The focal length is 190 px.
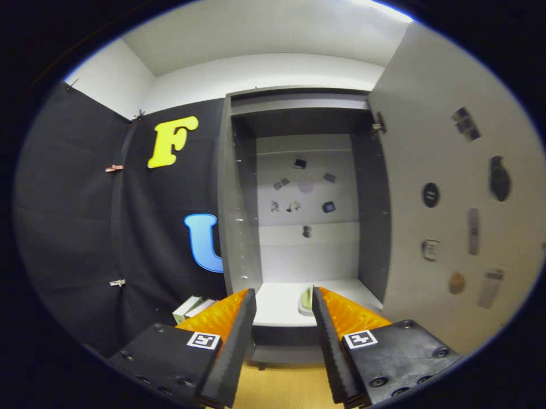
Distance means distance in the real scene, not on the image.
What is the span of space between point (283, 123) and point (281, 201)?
29.6 centimetres

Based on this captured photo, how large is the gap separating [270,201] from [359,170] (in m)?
0.323

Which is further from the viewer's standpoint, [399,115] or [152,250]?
[152,250]

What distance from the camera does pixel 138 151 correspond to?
0.717m

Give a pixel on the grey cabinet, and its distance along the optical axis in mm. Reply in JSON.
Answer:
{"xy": [238, 187], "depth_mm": 437}

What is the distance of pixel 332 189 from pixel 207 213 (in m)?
0.474

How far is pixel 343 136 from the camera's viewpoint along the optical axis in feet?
1.990

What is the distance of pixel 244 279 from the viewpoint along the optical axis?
1.342 feet

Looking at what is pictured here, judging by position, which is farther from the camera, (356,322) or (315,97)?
(315,97)

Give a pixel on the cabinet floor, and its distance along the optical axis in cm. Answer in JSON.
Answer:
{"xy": [278, 304], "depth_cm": 41.9}

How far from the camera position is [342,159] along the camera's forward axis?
0.610 meters

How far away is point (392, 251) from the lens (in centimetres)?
30.5

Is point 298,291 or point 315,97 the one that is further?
point 298,291

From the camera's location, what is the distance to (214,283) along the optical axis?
2.223ft

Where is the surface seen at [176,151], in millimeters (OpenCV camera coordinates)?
(-427, -269, 711)

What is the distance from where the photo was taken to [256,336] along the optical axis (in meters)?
0.459

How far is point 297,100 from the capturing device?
37.5 centimetres

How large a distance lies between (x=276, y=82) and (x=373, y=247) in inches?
39.35

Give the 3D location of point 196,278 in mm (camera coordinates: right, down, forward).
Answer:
(-329, 350, 684)
